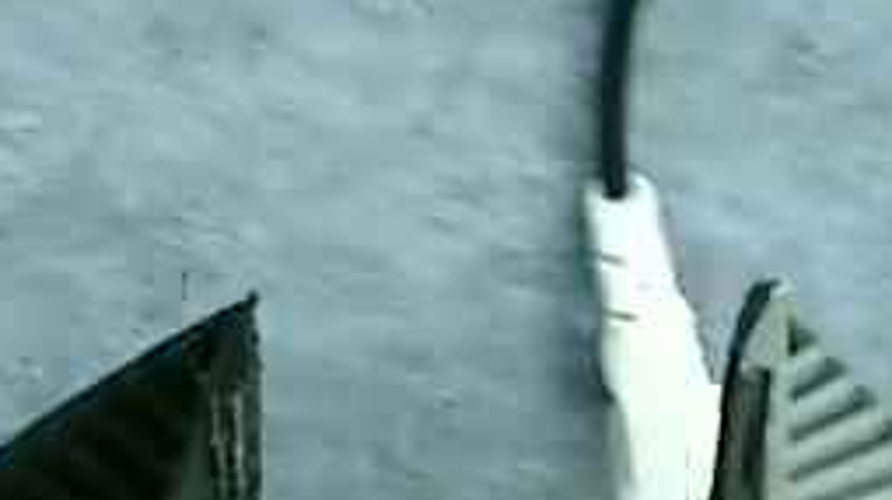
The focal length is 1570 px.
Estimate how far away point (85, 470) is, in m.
0.11
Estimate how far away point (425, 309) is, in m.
0.19
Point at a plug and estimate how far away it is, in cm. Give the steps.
Location: (648, 389)
Endpoints: (598, 363), (699, 352)
Size in the image = sqrt((699 - 598)**2 + (363 - 352)**2) = 102 px
Real size ~ 1.1 cm
Distance from the camera = focal length * real size / size in the image = 1570 * 1.1 / 102 = 16.9 cm
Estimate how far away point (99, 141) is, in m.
0.18
